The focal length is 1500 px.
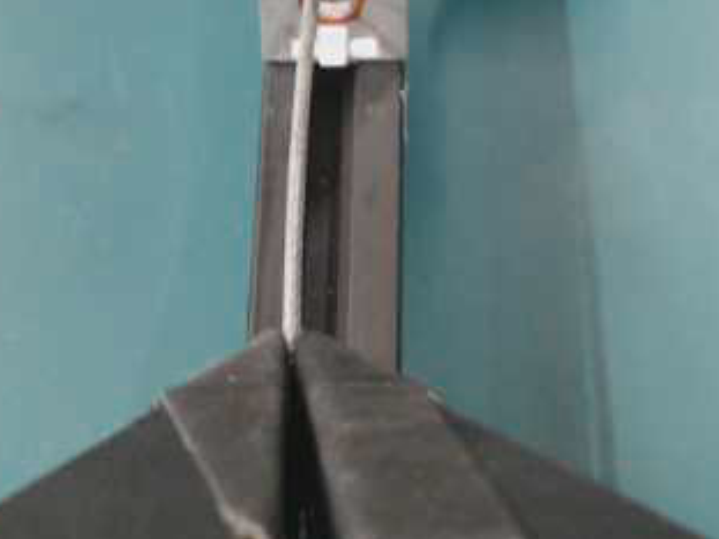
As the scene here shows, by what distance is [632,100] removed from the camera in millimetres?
257

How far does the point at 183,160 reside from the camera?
253mm

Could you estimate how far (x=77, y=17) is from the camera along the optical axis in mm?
270

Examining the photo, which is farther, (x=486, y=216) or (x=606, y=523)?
(x=486, y=216)

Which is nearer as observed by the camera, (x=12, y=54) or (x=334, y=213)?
(x=334, y=213)

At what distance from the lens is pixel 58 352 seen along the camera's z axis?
0.769 feet

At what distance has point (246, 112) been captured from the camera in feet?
0.846

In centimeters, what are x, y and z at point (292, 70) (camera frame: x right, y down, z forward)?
(-0.9, -2.8, 21.2)

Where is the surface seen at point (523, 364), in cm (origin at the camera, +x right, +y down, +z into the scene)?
(2.5, 1.4, 23.1)

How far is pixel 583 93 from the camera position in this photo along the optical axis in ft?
0.845

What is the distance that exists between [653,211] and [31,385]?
10.3 centimetres

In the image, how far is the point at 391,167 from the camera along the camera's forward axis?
0.205m

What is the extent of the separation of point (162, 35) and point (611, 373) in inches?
3.93

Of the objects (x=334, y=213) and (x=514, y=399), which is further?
(x=514, y=399)

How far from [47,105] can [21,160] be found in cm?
1.2

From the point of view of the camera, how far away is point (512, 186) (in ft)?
0.814

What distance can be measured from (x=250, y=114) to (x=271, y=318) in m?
0.075
